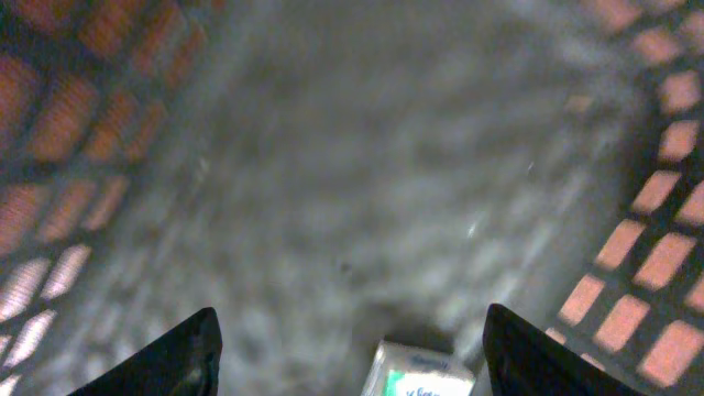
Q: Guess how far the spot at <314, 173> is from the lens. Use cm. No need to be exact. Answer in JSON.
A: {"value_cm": 20}
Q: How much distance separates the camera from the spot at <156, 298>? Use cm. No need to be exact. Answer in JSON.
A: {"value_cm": 21}
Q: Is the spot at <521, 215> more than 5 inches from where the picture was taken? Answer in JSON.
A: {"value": true}
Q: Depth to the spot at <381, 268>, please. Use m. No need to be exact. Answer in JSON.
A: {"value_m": 0.22}
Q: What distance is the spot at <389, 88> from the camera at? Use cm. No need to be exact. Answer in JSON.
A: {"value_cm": 20}
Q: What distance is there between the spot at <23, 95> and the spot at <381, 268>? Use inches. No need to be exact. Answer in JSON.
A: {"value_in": 7}
